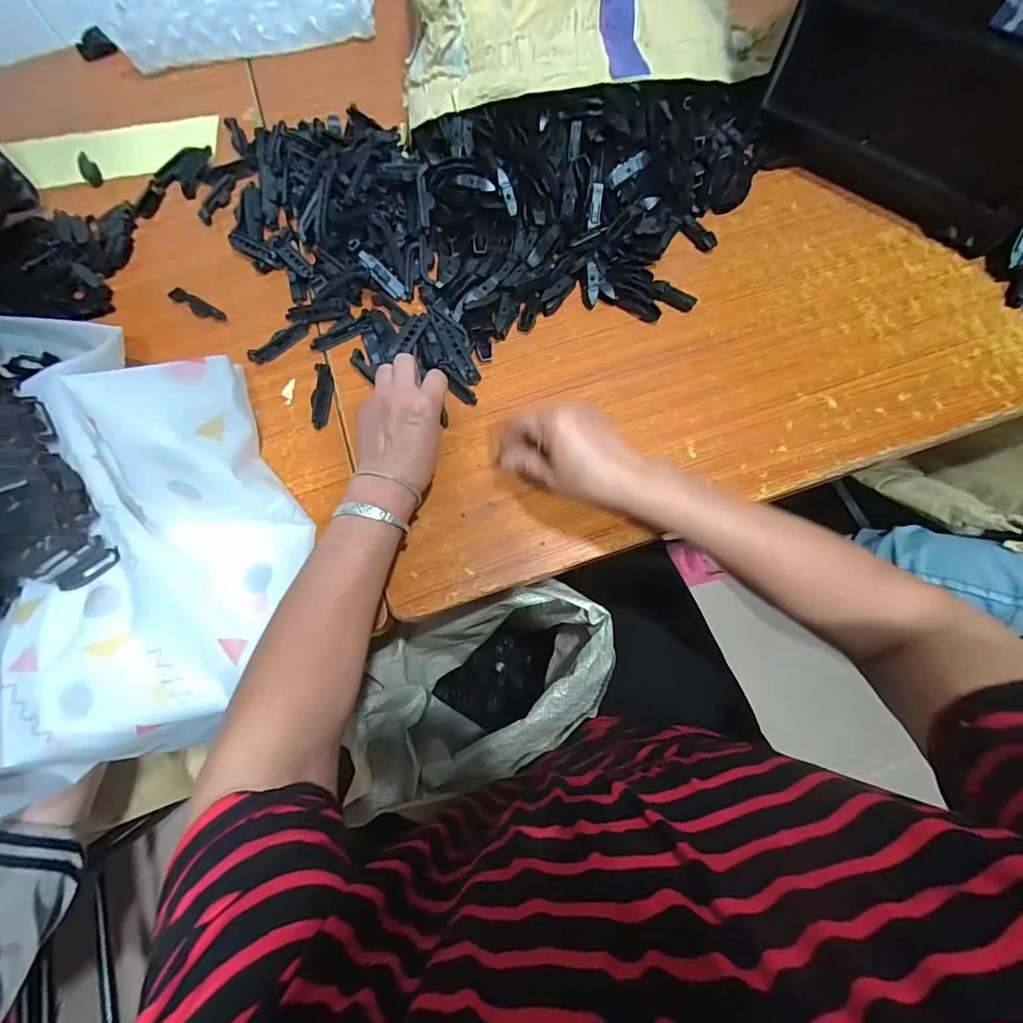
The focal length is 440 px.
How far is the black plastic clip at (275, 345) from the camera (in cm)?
50.0
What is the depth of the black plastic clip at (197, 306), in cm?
52.7
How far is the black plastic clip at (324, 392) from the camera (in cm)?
48.1
